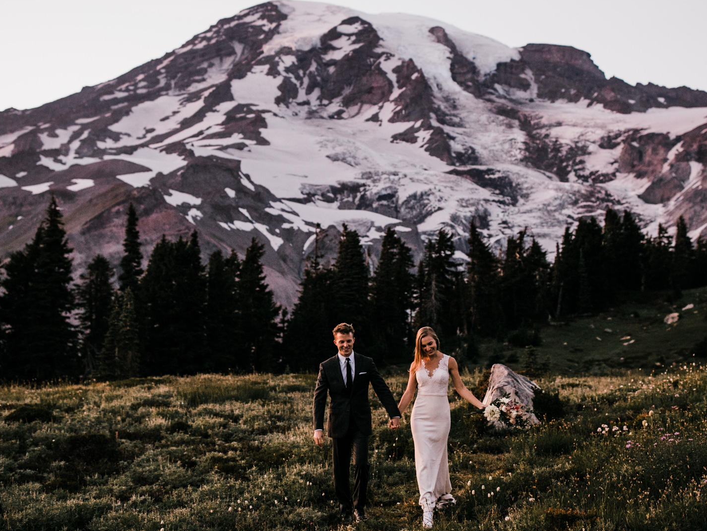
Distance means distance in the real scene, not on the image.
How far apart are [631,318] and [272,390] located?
164 feet

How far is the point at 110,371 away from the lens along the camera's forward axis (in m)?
47.8

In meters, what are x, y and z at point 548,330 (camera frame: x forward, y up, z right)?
(62.61, -7.40, 22.30)

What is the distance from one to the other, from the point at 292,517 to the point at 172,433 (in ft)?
22.4

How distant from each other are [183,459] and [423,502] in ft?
20.3

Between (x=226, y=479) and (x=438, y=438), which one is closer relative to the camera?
(x=438, y=438)

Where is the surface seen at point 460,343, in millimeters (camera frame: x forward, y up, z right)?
(61620, -8717, 11957)

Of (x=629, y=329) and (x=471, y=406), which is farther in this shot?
(x=629, y=329)

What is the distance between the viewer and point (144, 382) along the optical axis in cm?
2409

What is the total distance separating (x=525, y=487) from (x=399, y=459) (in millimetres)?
3831

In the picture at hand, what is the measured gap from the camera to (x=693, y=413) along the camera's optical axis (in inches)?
414

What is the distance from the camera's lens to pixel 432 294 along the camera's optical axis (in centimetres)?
6757

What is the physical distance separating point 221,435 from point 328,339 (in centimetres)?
5127

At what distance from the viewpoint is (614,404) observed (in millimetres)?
14401

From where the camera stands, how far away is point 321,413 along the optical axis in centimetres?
916

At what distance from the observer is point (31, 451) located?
12561 mm

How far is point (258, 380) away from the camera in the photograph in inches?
987

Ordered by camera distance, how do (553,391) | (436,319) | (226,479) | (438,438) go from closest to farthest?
1. (438,438)
2. (226,479)
3. (553,391)
4. (436,319)

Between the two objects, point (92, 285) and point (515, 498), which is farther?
point (92, 285)

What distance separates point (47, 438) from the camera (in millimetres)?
13523

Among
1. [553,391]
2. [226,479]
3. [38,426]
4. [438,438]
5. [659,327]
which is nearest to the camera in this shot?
[438,438]

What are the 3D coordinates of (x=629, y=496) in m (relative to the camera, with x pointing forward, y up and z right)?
(7.19, -3.04, 3.64)

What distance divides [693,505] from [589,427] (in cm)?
607
